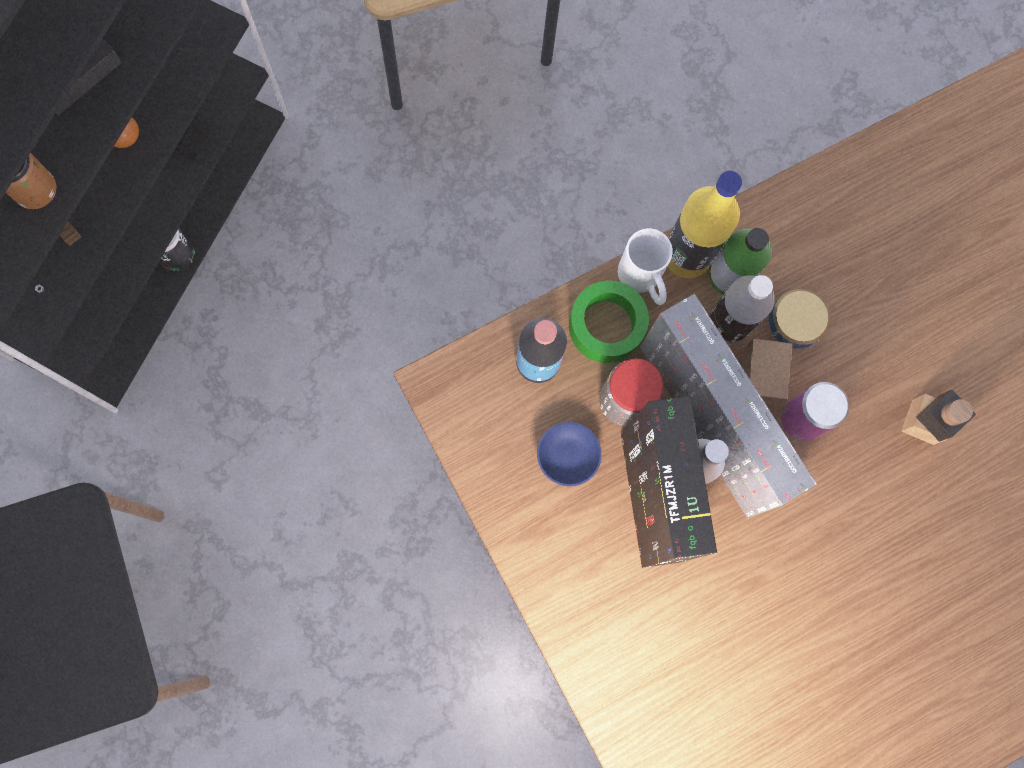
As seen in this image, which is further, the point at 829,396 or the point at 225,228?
the point at 225,228

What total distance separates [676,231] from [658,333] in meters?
0.157

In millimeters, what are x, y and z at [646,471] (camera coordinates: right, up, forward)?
(176, -115, 1520)

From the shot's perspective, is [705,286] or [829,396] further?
[705,286]

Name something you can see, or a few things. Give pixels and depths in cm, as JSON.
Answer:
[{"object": "box", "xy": [768, 369], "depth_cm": 167.1}, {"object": "bottle", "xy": [743, 307], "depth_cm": 159.1}]

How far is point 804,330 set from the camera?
1.713m

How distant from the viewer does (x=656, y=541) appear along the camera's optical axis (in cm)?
151.3

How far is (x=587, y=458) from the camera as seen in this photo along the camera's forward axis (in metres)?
1.695

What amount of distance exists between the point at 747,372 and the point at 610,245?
3.616ft

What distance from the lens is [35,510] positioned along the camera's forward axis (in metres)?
2.125

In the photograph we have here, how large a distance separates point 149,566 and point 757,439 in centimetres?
157.1

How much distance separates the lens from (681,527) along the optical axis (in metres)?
1.408

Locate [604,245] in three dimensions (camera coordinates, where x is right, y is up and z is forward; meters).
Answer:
(0.218, 0.327, 2.739)

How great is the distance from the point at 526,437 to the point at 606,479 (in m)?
0.132

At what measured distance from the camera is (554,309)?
174.3 cm

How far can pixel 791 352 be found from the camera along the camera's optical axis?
1.677 meters

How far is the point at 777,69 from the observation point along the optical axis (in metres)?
2.841

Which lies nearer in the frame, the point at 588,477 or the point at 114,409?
the point at 588,477
